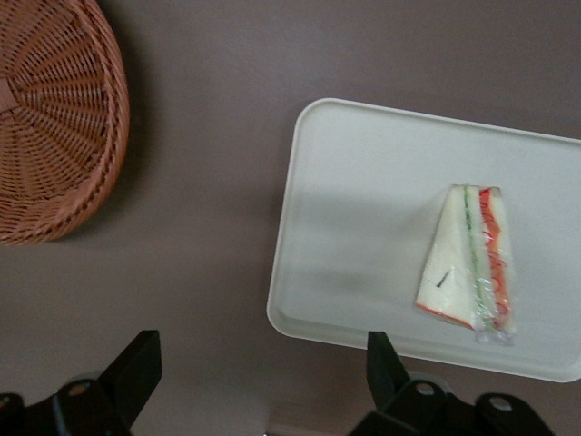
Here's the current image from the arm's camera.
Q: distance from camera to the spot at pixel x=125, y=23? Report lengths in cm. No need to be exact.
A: Maybe 34 cm.
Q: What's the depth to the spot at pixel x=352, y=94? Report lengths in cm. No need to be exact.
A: 35 cm or so.
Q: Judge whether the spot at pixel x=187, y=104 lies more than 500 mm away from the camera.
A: no
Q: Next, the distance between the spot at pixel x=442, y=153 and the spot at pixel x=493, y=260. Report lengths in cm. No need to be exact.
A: approx 11 cm
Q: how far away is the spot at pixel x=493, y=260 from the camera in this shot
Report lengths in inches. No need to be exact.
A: That's 12 in.
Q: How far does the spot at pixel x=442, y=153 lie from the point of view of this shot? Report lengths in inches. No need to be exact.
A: Close to 14 in.
